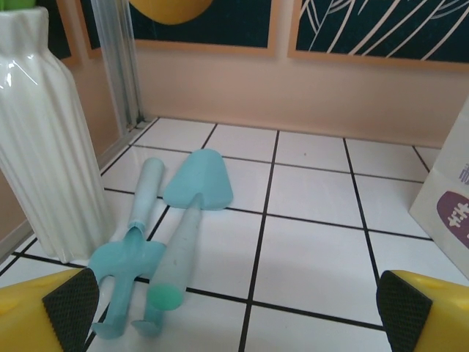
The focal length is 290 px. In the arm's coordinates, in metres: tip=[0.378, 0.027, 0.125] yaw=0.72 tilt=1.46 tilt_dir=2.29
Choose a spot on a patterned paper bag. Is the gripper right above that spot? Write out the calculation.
Patterned paper bag: pixel (447, 206)
Spot straight below the gripper: below the image
Offset right in the image ~ 0.193 m
Offset up in the image ~ 0.144 m
Image right, in the arm's axes = (cos(yaw), sin(yaw)) = (cos(0.72), sin(0.72)) = (0.752, 0.659)
Image up, in the arm's axes = (-sin(yaw), cos(yaw)) = (-0.659, 0.752)
Move = offset right * image right + offset up * image up = 0.193 * (0.752, 0.659) + 0.144 * (-0.659, 0.752) = (0.050, 0.235) m
New position = tip + move = (0.378, 0.027) + (0.050, 0.235) = (0.428, 0.262) m
Distance to move = sqrt(0.050**2 + 0.235**2) = 0.240 m
Lined up (within 0.02 m)? 0.240 >= 0.02, so no
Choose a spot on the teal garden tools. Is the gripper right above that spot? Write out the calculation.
Teal garden tools: pixel (176, 235)
Spot straight below the gripper: below the image
Offset right in the image ~ -0.047 m
Offset up in the image ~ 0.122 m
Image right, in the arm's axes = (cos(yaw), sin(yaw)) = (cos(0.72), sin(0.72)) = (0.752, 0.659)
Image up, in the arm's axes = (-sin(yaw), cos(yaw)) = (-0.659, 0.752)
Move = offset right * image right + offset up * image up = -0.047 * (0.752, 0.659) + 0.122 * (-0.659, 0.752) = (-0.116, 0.061) m
New position = tip + move = (0.378, 0.027) + (-0.116, 0.061) = (0.262, 0.088) m
Distance to move = sqrt((-0.116)**2 + 0.061**2) = 0.131 m
Lined up (within 0.02 m)? 0.131 >= 0.02, so no
